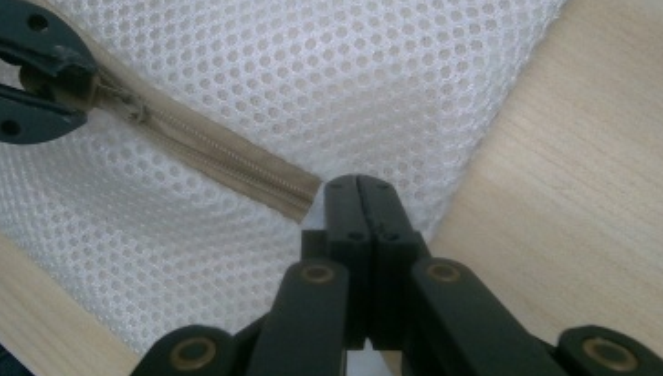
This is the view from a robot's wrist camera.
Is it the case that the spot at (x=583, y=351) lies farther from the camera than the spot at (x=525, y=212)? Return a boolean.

false

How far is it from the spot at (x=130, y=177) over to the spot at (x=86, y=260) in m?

0.030 metres

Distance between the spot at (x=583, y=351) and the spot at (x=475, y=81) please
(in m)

0.069 metres

